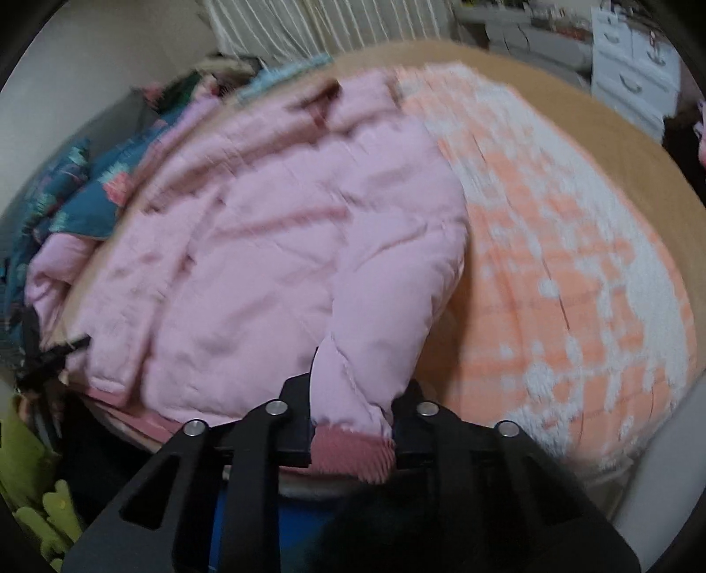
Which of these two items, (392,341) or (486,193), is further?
(486,193)

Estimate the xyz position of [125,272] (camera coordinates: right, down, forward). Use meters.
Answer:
(-0.313, -0.023, 0.278)

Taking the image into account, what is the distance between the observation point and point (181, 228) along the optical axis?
0.951 ft

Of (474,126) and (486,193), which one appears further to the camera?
(474,126)

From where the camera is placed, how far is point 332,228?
19.2 centimetres

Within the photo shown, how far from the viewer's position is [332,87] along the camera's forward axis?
343mm

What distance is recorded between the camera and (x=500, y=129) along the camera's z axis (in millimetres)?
258

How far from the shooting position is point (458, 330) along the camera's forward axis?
154 millimetres

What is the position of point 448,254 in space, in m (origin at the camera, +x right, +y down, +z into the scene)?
(0.047, -0.017, 0.125)

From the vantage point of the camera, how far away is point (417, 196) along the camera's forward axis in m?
0.179

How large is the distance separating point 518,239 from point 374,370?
16.0cm

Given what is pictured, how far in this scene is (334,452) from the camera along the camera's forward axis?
0.219 ft

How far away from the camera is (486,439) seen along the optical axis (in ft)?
0.209

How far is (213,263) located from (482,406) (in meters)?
0.223

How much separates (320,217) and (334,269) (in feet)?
0.193

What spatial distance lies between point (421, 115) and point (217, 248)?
0.325 m

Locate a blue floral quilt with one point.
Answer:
(75,194)

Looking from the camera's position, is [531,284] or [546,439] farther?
[531,284]
